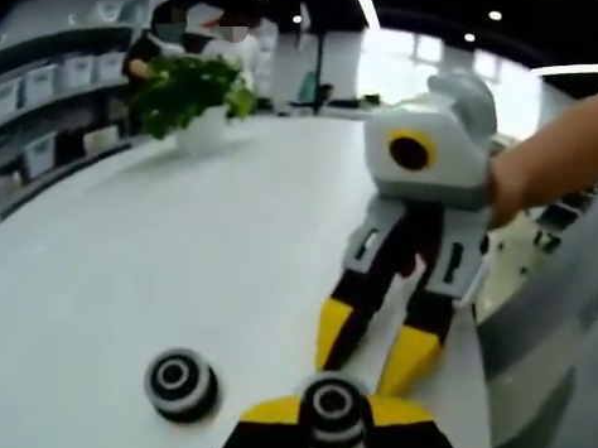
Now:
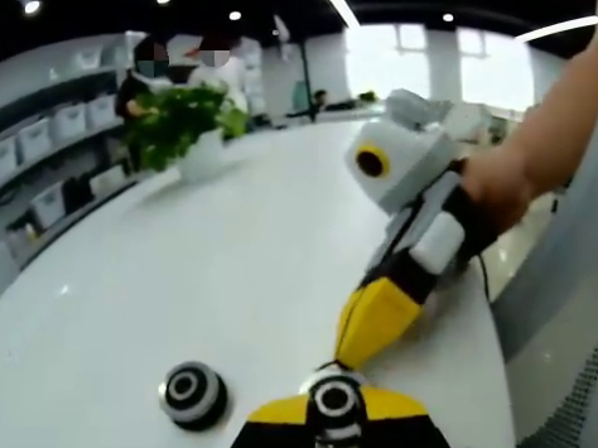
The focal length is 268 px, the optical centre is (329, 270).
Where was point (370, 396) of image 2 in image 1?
[376, 402]
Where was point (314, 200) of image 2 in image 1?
[314, 195]
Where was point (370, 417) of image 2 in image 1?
[376, 422]
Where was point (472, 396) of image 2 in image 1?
[456, 413]
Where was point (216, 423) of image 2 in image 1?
[204, 416]
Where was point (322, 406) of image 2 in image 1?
[319, 409]
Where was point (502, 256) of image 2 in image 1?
hidden
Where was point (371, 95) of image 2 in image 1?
[376, 98]
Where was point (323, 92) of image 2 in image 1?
[330, 87]
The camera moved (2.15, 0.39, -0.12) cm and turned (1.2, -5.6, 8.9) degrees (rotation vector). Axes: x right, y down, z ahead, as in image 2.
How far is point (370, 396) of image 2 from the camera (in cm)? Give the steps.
Same point in image 1: (376, 402)
Lens distortion: too large to triangulate
Depth ≈ 10.1 cm
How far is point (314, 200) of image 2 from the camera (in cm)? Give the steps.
Same point in image 1: (314, 195)
Lens distortion: small
Without the rotation = (314, 195) rotated by (-1.2, 5.6, -8.9) degrees = (329, 202)
Disparity in x = 329 − 314 = 15 px
Pixels from centre = 329 − 329 = 0 px
Depth = (focal length × move right − pixels from centre × move ahead) / disparity = (268 × 2.15 − 0 × (-0.12)) / 15 = (576.2 − 0) / 15 = 576.2 / 15 = 38.4 cm
